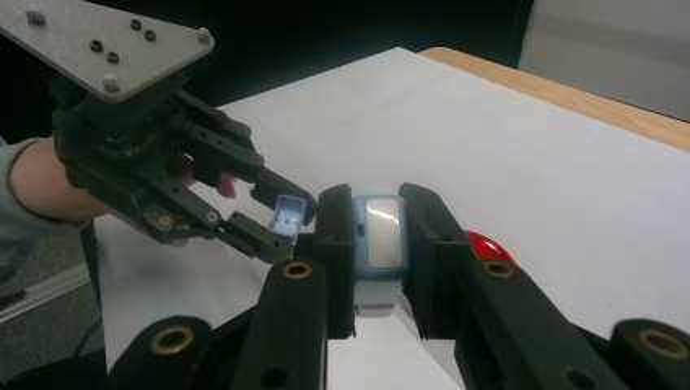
pixel column 33, row 197 further from lens than pixel column 620, row 215
(yes/no) no
In this picture, how far from the camera is pixel column 689, row 109? (in m) Tell me briefly. About 1.317 m from the camera.
distance from camera to pixel column 272, row 179? (in m) Tell me briefly. Approximately 0.206 m.
Which has the larger distance to the camera, pixel column 428, row 34 or pixel column 194, row 125? Answer in a sentence. Pixel column 428, row 34 is the more distant one.
How far apart are pixel column 272, row 179 and pixel column 33, row 197 in real space, point to point? (in m) Tell me briefly. approx 0.131 m
Quick check: how far is pixel column 428, row 34 from pixel column 526, row 119? (in m) Tell me briefly. Looks like 0.756 m.
How far away from the viewer does pixel column 526, row 119 sit? (in m) Tell me briefly. Looks like 0.398 m.
Measure the straight-line distance from pixel column 194, row 125 to pixel column 620, row 215. (in m) Tell me briefly. Roughly 0.320 m.
